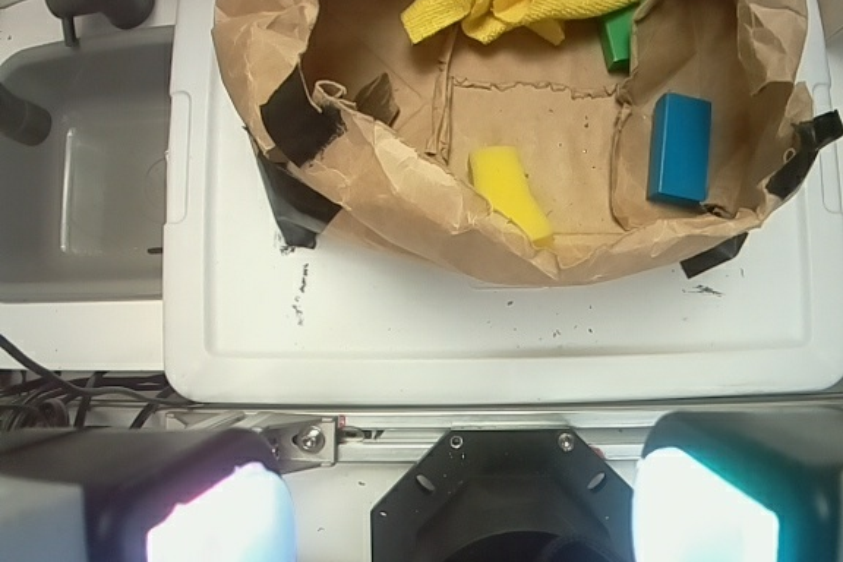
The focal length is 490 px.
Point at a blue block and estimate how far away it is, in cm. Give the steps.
Position in the image: (681, 148)
Edges: (652, 148), (709, 151)
Size in the image = √((709 - 652)² + (151 - 148)²) = 57 px
True size ≈ 3.3 cm
Distance from the camera = focal length · true size / size in the image = 490 · 3.3 / 57 = 28.4 cm
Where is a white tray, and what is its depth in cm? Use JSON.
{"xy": [483, 327], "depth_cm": 28.5}
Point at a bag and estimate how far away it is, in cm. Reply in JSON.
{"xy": [397, 179], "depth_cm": 16.8}
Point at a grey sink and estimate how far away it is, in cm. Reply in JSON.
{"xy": [81, 179], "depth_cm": 36.4}
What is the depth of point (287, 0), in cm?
19.3
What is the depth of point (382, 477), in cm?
28.2
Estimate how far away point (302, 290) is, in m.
0.289
